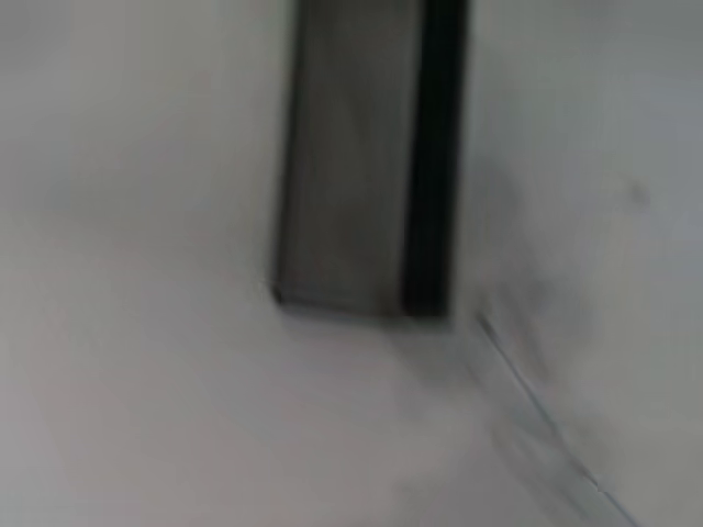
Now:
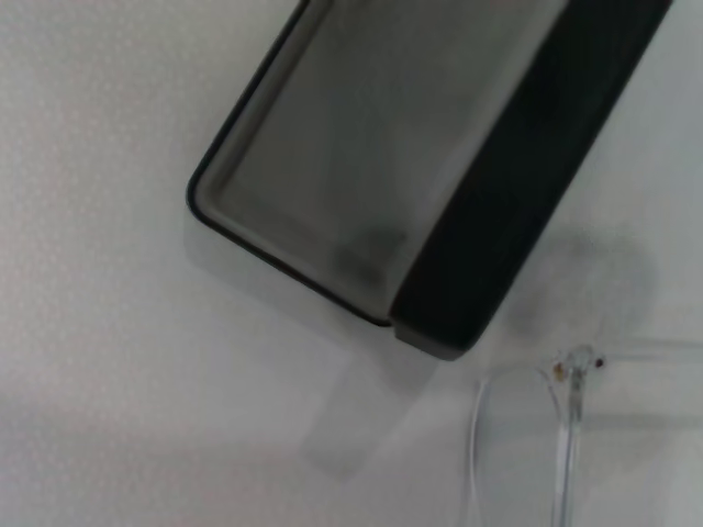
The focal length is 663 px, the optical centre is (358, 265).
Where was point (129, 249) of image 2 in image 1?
[223, 301]
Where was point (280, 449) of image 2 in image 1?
[355, 383]
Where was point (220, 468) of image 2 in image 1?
[325, 406]
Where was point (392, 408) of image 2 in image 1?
[412, 334]
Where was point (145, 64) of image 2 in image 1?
[190, 194]
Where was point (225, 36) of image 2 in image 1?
[227, 159]
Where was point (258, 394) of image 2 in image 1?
[329, 356]
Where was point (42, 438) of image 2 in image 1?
[220, 425]
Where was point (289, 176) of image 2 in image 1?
[295, 222]
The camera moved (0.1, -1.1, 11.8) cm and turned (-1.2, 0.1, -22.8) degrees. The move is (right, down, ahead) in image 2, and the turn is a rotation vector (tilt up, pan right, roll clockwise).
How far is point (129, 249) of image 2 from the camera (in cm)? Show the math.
Match in image 1: (223, 301)
Lens distortion: small
Without the rotation = (223, 301) rotated by (1.2, -0.1, 22.8) degrees = (221, 232)
Parallax in x = 221 - 129 = 92 px
Pixels from centre = 221 - 358 = -137 px
Depth = (focal length · move right - pixels from centre · move ahead) / parallax = (663 · 0.1 - (-137) · 11.8) / 92 = (66.3 - (-1616.6)) / 92 = 1682.9 / 92 = 18.3 cm
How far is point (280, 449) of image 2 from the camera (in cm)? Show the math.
Match in image 1: (355, 383)
Lens distortion: small
Without the rotation = (355, 383) rotated by (1.2, -0.1, 22.8) degrees = (311, 359)
Parallax in y = 359 - 449 = -90 px
Pixels from centre = 359 - 265 = 94 px
Depth = (focal length · move down - pixels from centre · move ahead) / parallax = (663 · (-1.1) - 94 · 11.8) / (-90) = (-729.3 - 1109.2) / (-90) = -1838.5 / (-90) = 20.4 cm
